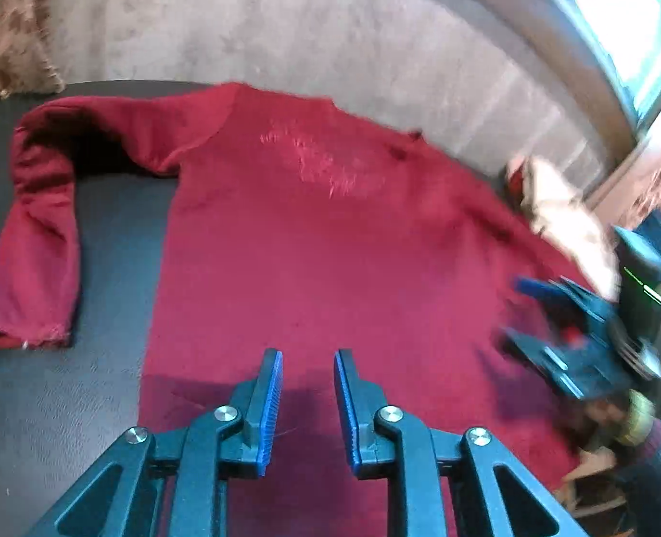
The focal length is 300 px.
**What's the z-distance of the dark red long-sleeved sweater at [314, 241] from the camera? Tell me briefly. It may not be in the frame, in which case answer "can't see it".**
22.3 centimetres or so.

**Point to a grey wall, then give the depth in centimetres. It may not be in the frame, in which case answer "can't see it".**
[266, 29], 31.8 centimetres

